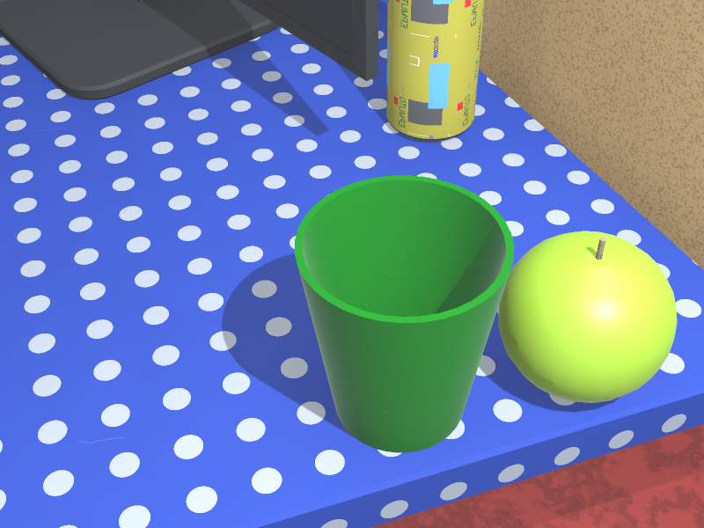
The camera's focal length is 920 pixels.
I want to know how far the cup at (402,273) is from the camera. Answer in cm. 39.7 cm.
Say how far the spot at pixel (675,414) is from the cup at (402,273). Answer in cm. 13.9 cm.
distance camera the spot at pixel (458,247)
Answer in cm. 37.7 cm.
